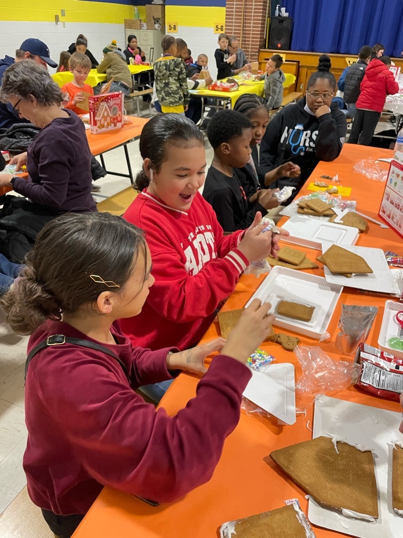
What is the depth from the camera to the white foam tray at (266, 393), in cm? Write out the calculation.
Edges: (285, 362), (285, 424)
Real size across the view: about 16.4 cm
Size in the image = 424 - 362 = 62 px
Focal length: about 390 px
Depth = focal length * real size / size in the image = 390 * 16.4 / 62 = 103.2 cm
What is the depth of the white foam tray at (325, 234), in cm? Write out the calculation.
Edges: (282, 225), (354, 245)
Real size across the view: about 36.3 cm
Size in the image = sqrt((354 - 282)^2 + (245 - 225)^2) = 75 px
Depth = focal length * real size / size in the image = 390 * 36.3 / 75 = 188.8 cm
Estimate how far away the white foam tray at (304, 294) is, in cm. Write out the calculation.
Edges: (256, 289), (332, 315)
Real size across the view: about 29.9 cm
Size in the image = sqrt((332 - 256)^2 + (315 - 289)^2) = 80 px
Depth = focal length * real size / size in the image = 390 * 29.9 / 80 = 145.8 cm
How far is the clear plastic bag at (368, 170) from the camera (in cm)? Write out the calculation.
Edges: (354, 164), (386, 180)
Real size across the view: about 25.4 cm
Size in the image = sqrt((386 - 354)^2 + (180 - 164)^2) = 36 px
Depth = focal length * real size / size in the image = 390 * 25.4 / 36 = 275.2 cm
